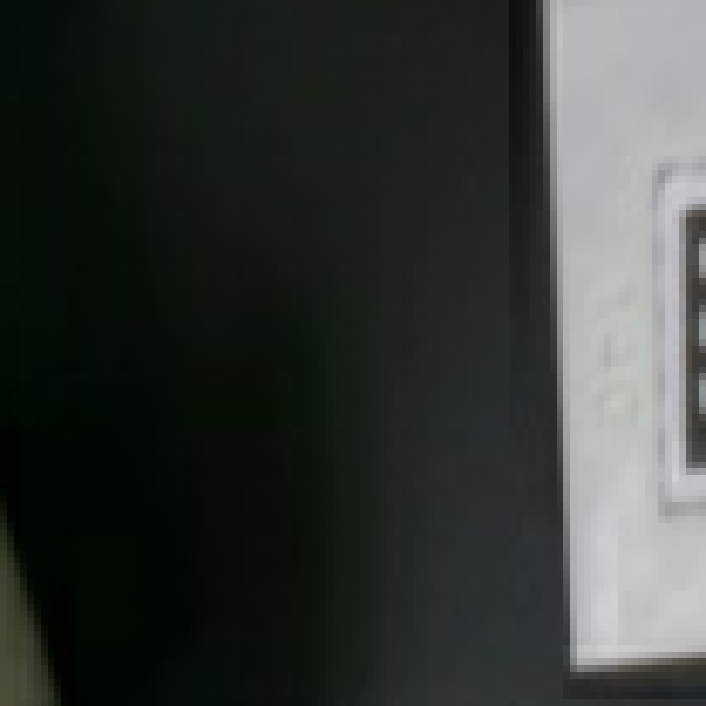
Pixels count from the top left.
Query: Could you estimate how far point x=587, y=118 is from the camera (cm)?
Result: Roughly 12 cm
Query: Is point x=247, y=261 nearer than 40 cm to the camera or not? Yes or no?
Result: Yes
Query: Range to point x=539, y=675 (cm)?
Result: Roughly 16 cm
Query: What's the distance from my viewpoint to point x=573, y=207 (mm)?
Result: Roughly 125 mm
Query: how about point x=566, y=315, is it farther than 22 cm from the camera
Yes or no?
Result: No
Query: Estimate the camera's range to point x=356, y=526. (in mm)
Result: Roughly 155 mm
